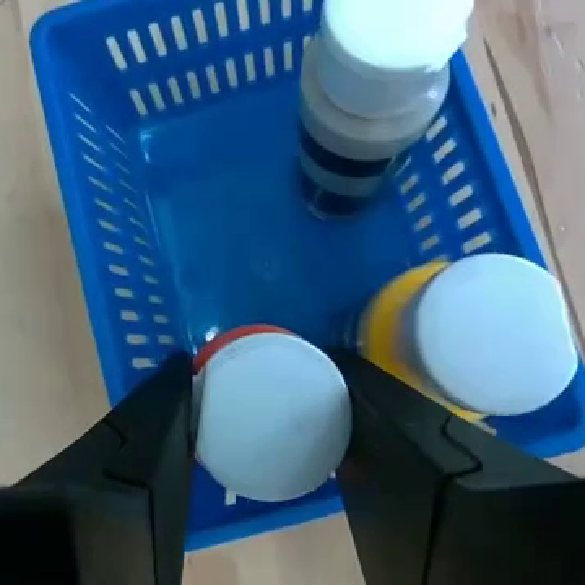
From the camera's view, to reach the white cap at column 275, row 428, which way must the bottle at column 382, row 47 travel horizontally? Left.
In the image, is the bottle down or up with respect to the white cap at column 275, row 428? Up.
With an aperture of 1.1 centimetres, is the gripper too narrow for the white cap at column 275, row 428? Yes.
